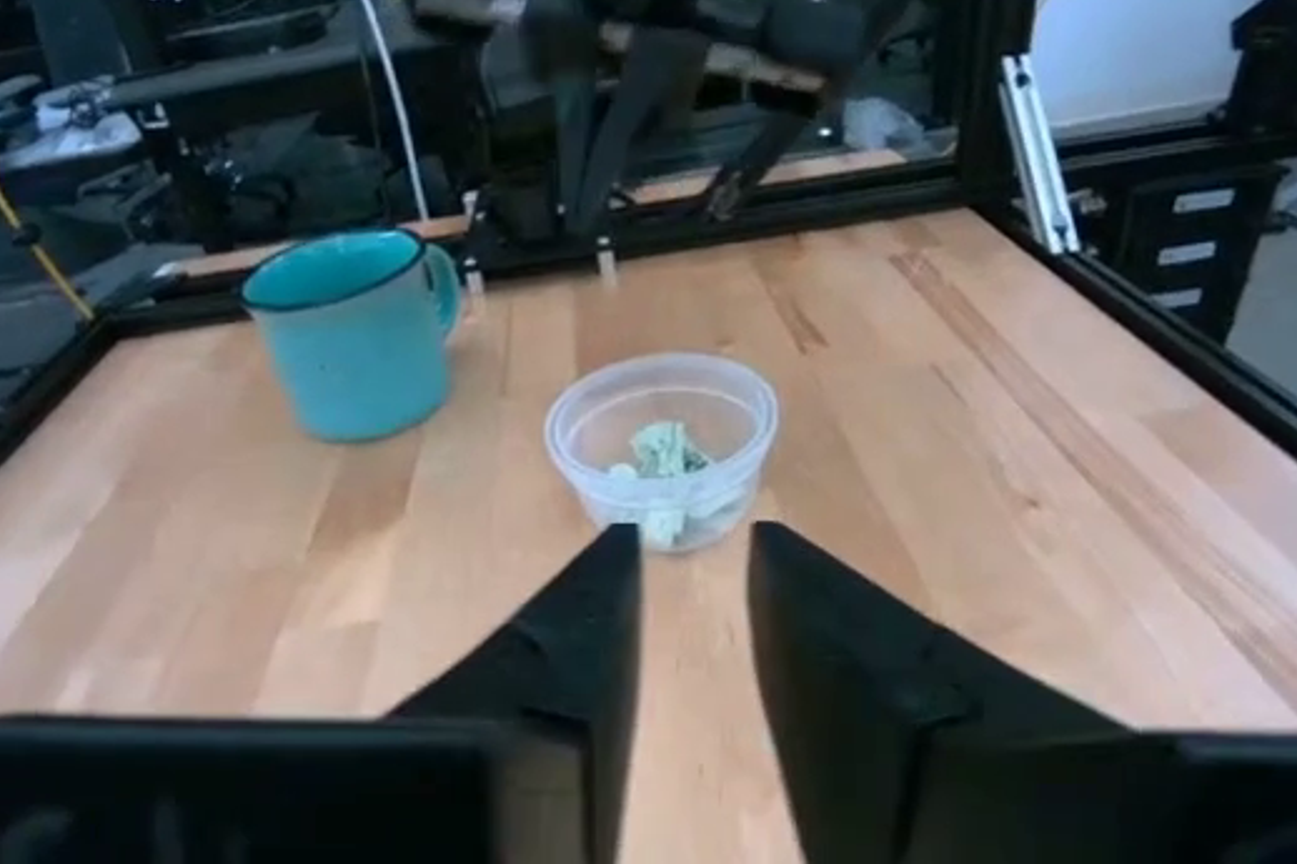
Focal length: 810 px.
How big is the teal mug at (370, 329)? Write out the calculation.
Real size ≈ 13.2 cm
Edges: (326, 235), (414, 424)
Size in the image = √((414 − 326)² + (424 − 235)²) = 208 px
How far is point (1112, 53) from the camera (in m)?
2.88
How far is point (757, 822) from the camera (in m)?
0.27
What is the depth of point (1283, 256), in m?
2.13
